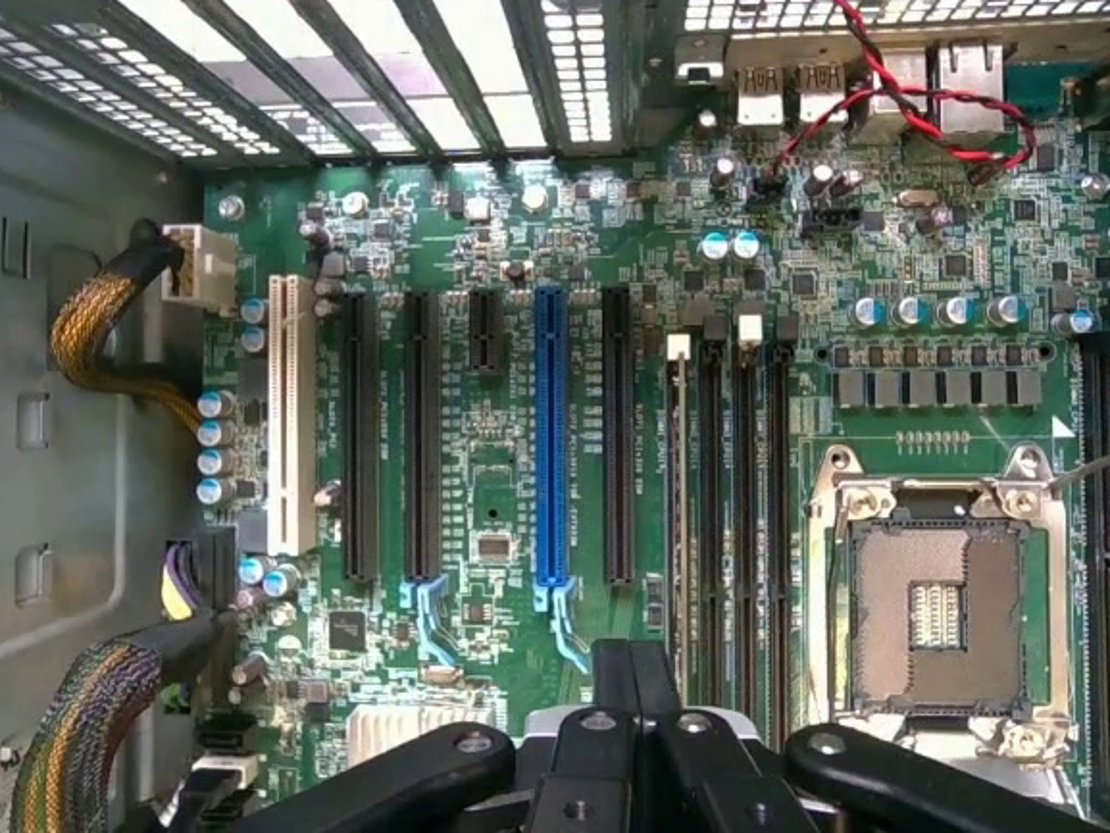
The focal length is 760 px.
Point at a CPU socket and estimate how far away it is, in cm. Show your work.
Pixel: (937, 612)
Edge pixels: (805, 605), (1068, 605)
Apparent size = 1068 − 805 = 263 px
True size ≈ 7.8 cm
Depth = focal length × true size ÷ apparent size = 760 × 7.8 ÷ 263 = 22.5 cm
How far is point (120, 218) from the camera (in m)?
0.220
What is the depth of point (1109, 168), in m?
0.226
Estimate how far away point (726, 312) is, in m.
0.234
